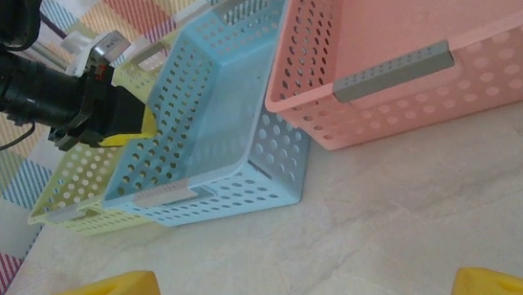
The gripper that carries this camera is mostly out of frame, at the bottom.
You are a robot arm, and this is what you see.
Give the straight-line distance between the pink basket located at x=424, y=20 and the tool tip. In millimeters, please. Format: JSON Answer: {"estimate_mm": 338}
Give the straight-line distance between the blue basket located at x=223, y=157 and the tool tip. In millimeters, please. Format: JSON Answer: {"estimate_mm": 364}
